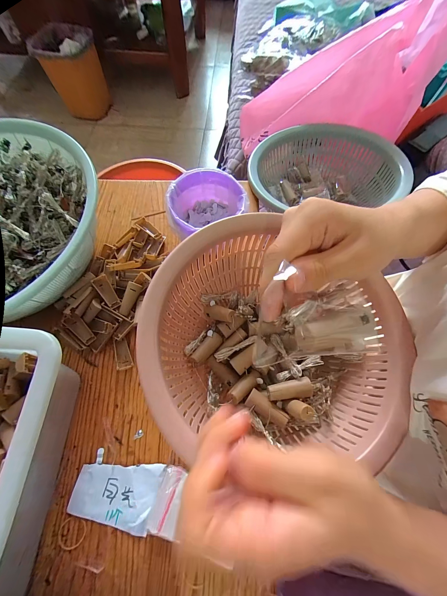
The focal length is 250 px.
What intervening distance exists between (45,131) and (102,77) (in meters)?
1.223

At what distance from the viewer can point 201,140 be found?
4.187ft

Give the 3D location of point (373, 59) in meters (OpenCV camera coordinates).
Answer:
(0.264, -0.421, 0.437)

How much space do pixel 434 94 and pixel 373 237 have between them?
0.643 metres

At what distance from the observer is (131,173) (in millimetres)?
737

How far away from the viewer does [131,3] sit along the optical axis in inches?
48.44

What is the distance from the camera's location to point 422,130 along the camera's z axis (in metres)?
0.586

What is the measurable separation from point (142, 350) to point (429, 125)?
812mm

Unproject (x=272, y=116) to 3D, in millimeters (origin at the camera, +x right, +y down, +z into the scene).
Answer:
(113, -413, 564)

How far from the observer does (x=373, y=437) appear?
24.0cm

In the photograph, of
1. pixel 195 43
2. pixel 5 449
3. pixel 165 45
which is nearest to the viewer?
pixel 5 449

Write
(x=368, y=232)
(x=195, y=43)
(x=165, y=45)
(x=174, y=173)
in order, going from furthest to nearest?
(x=195, y=43) → (x=165, y=45) → (x=174, y=173) → (x=368, y=232)

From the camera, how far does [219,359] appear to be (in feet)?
1.037

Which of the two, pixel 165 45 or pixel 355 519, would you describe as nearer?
pixel 355 519

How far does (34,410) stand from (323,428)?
0.991 feet

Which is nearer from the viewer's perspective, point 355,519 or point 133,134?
point 355,519

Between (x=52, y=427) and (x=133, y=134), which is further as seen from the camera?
(x=133, y=134)

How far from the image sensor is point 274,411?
0.279 meters

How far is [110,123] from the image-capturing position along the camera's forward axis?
1269 millimetres

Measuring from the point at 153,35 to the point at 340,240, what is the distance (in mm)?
1671

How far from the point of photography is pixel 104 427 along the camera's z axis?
1.058 ft

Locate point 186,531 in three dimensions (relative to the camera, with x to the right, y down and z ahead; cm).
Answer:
(-1.4, 9.1, 9.7)

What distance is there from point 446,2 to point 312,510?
754 millimetres
